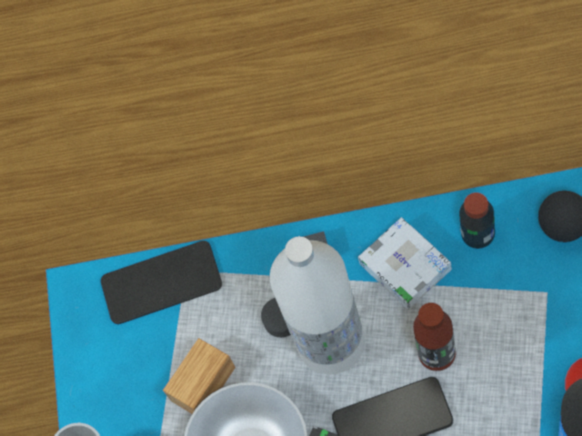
closer to viewer pixel (263, 410) vs pixel (5, 318) = pixel (263, 410)
pixel (115, 299) to pixel (5, 318) straight line (metres) = 0.95
pixel (267, 27) vs the bottle seen at (434, 337) nearer camera = bottle seen at (434, 337)
Euclidean distance the ball seen at (561, 216) to the phone seen at (161, 282) (metres) = 0.53
